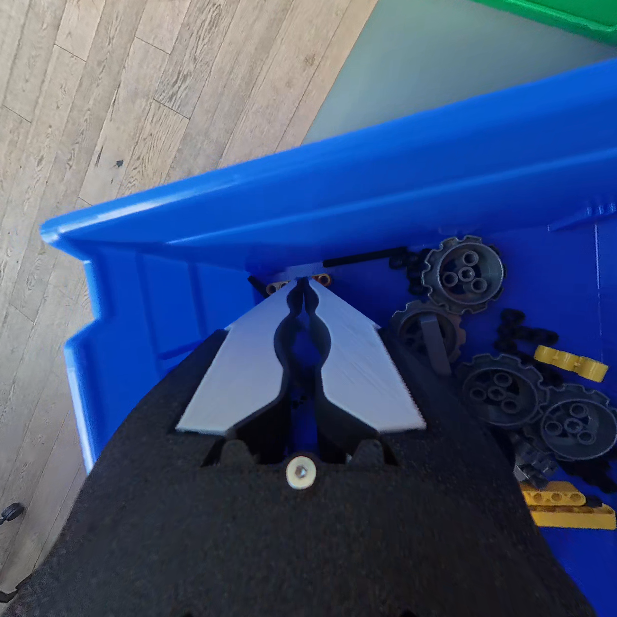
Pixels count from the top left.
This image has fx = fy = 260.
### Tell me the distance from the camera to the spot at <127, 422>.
65 mm.

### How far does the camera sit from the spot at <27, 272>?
1130 mm.

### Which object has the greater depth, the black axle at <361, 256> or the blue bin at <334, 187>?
The black axle.

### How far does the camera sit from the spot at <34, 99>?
1020 mm.

